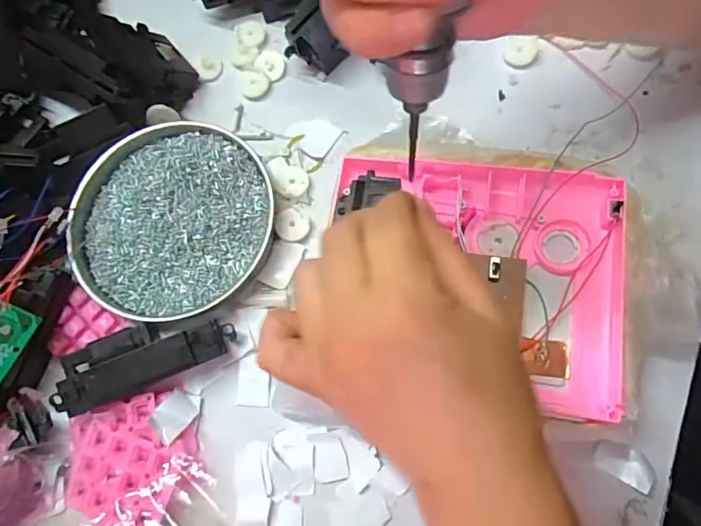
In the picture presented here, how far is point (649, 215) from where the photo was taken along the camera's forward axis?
1.027 feet

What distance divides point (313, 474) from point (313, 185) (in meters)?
0.19

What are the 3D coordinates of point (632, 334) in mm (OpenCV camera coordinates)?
(148, 37, 257)

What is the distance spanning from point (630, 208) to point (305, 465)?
0.24 metres

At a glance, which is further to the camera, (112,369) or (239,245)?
(239,245)

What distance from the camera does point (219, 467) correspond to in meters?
0.30

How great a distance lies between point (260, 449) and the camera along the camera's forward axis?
295 millimetres

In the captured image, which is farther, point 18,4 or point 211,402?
point 18,4

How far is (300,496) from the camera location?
0.29m

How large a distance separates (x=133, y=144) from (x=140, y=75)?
4.9 centimetres

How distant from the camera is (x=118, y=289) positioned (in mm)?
324

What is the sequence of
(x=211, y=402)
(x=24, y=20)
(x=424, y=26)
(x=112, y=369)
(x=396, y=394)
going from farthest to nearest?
(x=24, y=20) → (x=211, y=402) → (x=112, y=369) → (x=396, y=394) → (x=424, y=26)

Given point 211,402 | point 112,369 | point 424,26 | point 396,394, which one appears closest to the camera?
point 424,26

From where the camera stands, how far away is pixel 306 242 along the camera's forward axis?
0.33 m

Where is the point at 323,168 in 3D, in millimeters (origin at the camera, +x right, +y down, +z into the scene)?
(-19, -66, 344)

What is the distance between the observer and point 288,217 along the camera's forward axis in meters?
0.33

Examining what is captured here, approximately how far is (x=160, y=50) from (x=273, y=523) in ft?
1.08

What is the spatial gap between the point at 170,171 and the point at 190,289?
0.08 metres

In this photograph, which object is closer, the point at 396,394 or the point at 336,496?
the point at 396,394

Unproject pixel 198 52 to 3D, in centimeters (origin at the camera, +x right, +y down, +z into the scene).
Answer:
(-12.2, -16.9, 39.5)

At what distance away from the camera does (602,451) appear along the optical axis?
277 mm

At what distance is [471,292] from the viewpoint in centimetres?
19.8

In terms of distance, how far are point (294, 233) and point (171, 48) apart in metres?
0.18
